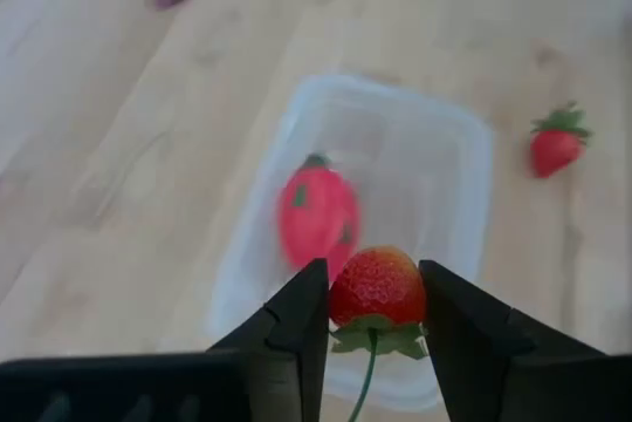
the small strawberry at x=560, y=141 alignment move from the gripper axis: Right by 13.7 centimetres and up by 1.4 centimetres
the red fruit at x=317, y=205 lateral offset from the fingertips: Left by 2.6 centimetres
gripper advance to level with the small strawberry at x=560, y=141: 16.5 centimetres
